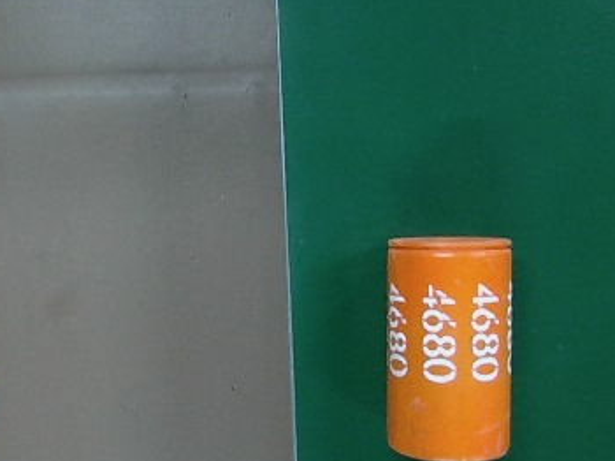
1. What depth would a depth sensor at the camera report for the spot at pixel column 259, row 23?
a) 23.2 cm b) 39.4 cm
b)
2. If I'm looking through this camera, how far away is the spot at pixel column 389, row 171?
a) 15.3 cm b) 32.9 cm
b)
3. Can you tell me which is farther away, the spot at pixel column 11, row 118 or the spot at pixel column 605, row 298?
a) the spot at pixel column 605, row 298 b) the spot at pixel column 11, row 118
b)
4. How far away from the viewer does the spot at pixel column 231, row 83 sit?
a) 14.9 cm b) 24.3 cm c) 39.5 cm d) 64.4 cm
c)
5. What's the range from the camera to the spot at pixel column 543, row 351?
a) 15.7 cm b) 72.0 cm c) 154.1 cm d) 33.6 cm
d)
